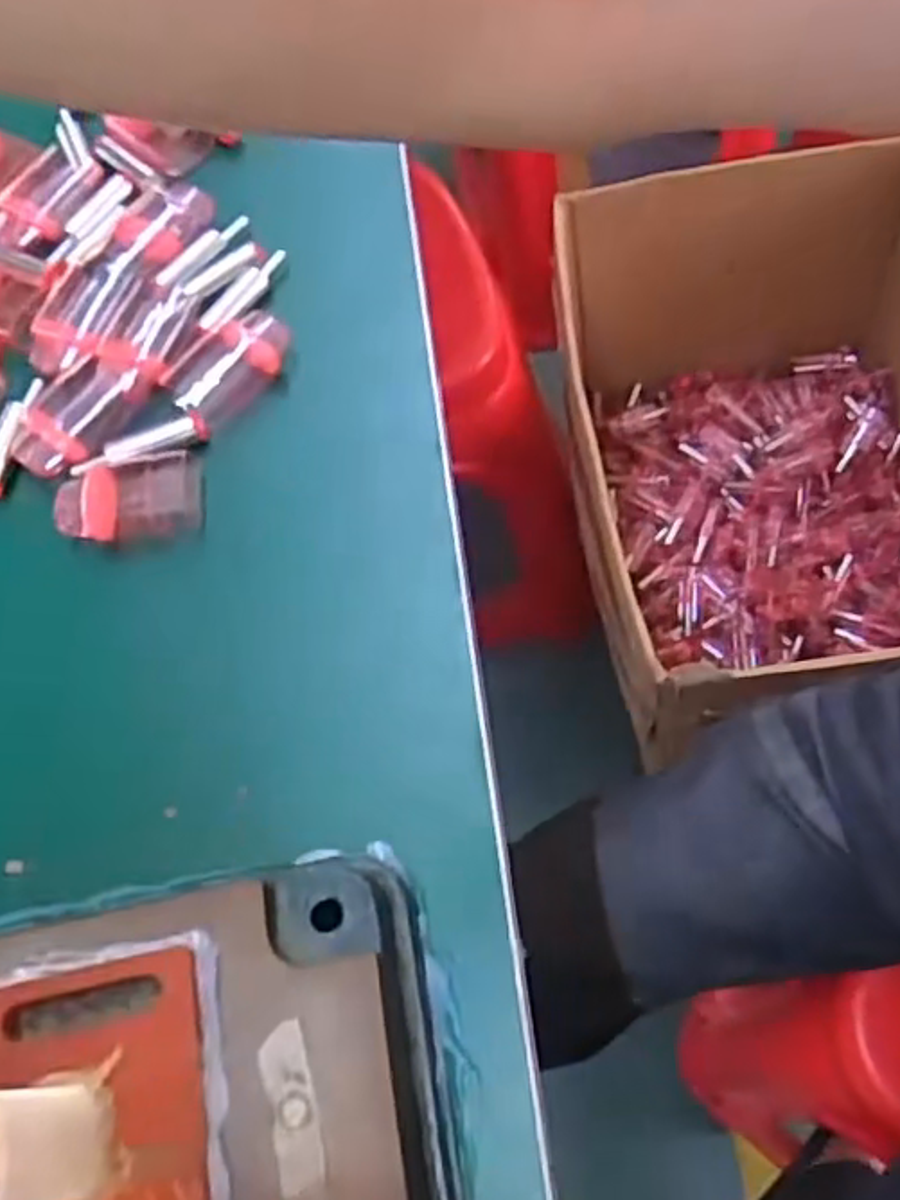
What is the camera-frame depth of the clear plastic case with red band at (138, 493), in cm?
44.7
